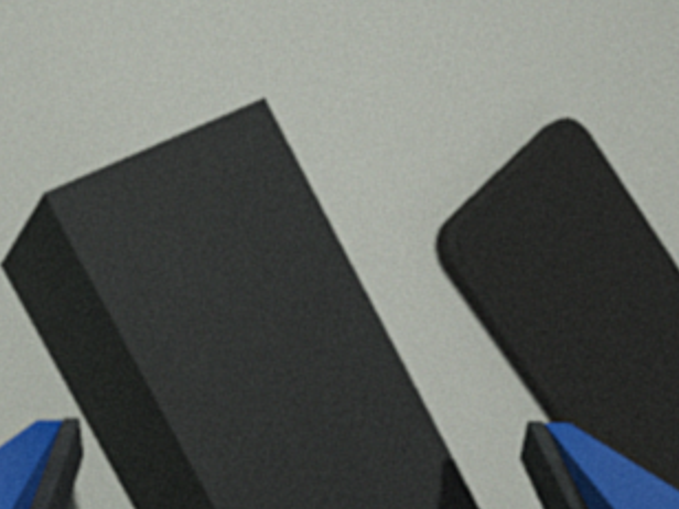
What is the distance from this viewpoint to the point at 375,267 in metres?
0.211

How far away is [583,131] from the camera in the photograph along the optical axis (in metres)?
0.253

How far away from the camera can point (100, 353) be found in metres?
0.123

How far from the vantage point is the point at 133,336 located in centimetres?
10.9

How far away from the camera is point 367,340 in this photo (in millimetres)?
130

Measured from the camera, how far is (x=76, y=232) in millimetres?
107

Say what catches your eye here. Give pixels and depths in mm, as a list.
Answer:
- block [294, 479]: 118 mm
- phone [618, 331]: 244 mm

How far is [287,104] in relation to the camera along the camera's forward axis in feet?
0.676
